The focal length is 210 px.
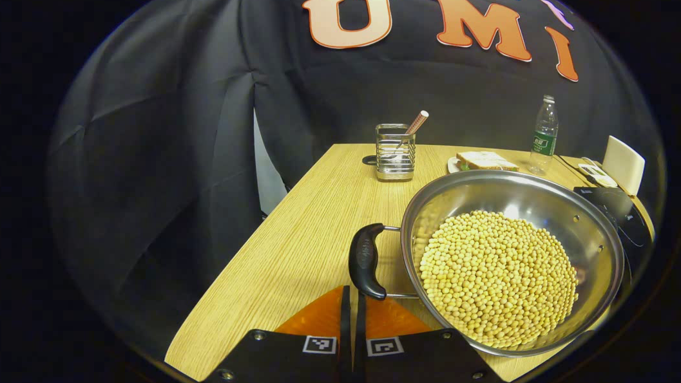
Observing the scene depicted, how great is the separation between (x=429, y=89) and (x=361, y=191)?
47.7cm

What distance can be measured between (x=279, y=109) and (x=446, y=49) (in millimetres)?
621

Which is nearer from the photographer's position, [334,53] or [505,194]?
[505,194]

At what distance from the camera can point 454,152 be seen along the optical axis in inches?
19.60

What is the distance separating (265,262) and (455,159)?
0.450 metres

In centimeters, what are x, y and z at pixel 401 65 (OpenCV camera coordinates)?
(18.7, -44.9, 51.3)

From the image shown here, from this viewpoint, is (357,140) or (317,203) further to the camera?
(357,140)

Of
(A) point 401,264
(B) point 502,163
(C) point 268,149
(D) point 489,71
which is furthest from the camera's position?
(C) point 268,149

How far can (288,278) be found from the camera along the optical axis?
0.653 ft

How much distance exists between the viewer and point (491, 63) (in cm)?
39.1

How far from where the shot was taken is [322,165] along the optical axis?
18.46 inches

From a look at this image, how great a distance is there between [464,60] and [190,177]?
91.8 centimetres

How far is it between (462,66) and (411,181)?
49.4cm

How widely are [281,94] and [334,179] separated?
1.601 feet

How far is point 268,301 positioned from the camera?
0.170 metres

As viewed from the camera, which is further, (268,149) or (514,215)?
(268,149)

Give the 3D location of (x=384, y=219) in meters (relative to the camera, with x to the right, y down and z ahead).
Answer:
(0.062, 0.046, 0.282)

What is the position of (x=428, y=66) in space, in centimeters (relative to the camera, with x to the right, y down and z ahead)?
(27.0, -44.4, 48.7)

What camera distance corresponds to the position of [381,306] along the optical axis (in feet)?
0.364

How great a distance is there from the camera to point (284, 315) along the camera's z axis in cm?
15.6

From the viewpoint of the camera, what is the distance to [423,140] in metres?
0.648

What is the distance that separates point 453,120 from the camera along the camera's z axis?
1.864ft

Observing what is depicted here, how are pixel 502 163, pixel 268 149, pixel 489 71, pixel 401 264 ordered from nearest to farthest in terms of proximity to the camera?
pixel 401 264 → pixel 502 163 → pixel 489 71 → pixel 268 149
